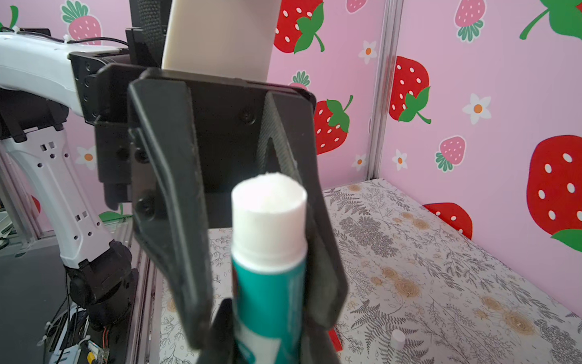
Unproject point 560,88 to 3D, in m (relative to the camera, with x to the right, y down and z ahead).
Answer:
(0.462, -0.153, 0.503)

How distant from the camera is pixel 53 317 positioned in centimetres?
48.7

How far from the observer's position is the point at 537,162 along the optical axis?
55.8cm

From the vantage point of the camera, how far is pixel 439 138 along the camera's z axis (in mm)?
741

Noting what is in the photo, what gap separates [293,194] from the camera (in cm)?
6.5

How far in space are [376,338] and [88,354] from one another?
1.535 feet

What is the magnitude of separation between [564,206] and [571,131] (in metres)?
0.126

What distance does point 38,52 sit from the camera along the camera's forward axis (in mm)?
253

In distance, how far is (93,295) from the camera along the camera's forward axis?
42.3 cm

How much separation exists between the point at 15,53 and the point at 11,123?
0.306 feet

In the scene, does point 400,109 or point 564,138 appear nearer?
point 564,138

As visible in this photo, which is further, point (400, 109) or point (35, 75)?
point (400, 109)

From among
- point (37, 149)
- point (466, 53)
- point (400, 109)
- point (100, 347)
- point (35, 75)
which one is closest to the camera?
point (35, 75)

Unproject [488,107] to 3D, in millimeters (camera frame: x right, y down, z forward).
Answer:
(422, -152, 616)

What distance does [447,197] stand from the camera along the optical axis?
754mm

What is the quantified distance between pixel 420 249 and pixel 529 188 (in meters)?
0.235

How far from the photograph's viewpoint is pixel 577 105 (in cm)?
49.0

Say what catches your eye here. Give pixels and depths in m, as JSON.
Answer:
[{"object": "glue stick", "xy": [268, 292], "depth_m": 0.065}]
